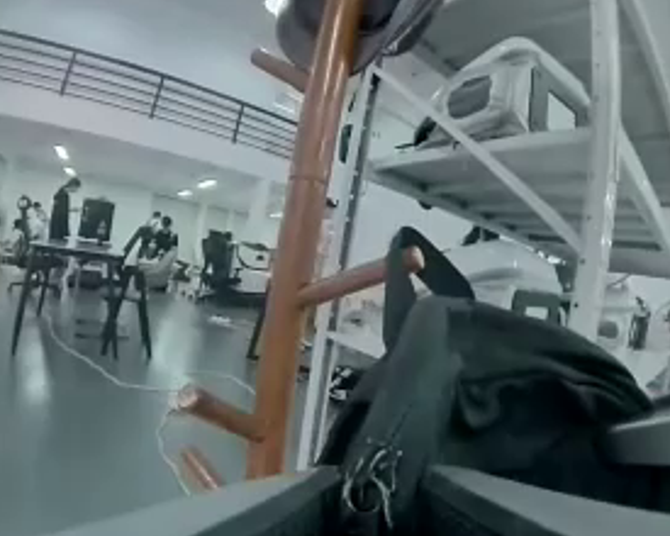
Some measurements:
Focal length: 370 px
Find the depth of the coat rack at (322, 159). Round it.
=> Maybe 28 centimetres.
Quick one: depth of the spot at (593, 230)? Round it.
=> Approximately 42 centimetres.
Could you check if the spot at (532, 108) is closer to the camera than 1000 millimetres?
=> Yep.
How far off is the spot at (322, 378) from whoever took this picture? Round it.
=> Roughly 87 centimetres.
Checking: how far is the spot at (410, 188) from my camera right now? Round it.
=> About 100 centimetres.
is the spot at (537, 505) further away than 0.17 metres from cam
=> Nope.
